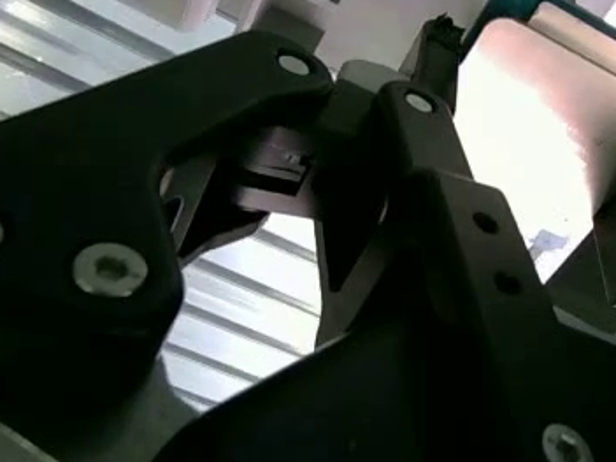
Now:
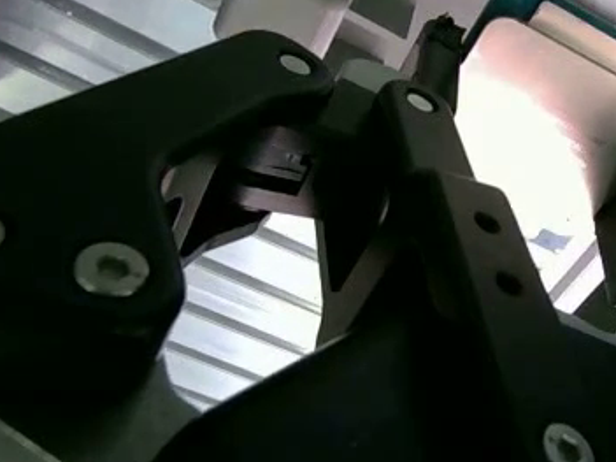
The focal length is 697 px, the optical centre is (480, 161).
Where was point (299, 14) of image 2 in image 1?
out of view
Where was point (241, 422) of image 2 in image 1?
on the gripper
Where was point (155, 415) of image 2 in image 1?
on the gripper
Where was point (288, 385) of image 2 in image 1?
on the gripper
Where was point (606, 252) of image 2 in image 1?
on the gripper
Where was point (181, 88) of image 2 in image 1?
on the gripper
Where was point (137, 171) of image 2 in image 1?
on the gripper
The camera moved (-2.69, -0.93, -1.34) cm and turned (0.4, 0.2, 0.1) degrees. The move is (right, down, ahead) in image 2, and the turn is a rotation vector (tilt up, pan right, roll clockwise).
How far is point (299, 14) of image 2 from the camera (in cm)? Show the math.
Same point in image 1: out of view, so can't triangulate
Depth by eye ≈ 17.9 cm
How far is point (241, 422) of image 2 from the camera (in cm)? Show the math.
Same point in image 1: it moves with the camera, so can't triangulate
Depth by eye ≈ 6.0 cm
